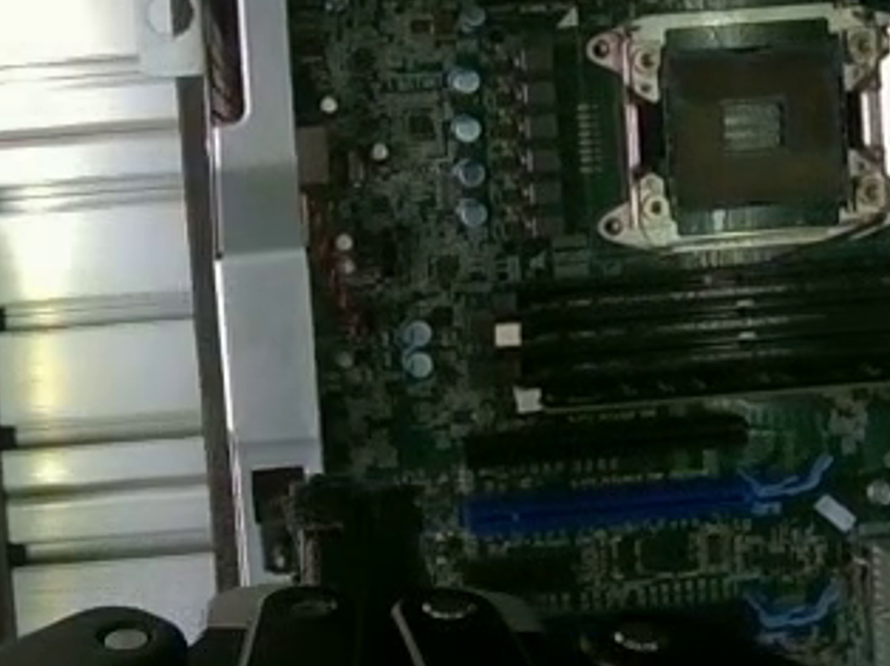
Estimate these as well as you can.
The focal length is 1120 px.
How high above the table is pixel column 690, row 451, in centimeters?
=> 2.0
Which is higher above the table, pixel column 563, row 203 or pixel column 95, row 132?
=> pixel column 563, row 203
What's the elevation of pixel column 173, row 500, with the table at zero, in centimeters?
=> 0.0
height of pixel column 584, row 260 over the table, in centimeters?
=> 1.9
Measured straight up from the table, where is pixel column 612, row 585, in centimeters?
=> 1.8
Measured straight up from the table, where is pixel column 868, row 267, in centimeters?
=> 2.1
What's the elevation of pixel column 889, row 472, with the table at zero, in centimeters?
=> 1.8
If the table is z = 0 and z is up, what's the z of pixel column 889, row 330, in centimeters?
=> 2.2
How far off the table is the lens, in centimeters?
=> 37.1
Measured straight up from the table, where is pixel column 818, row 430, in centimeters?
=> 1.9
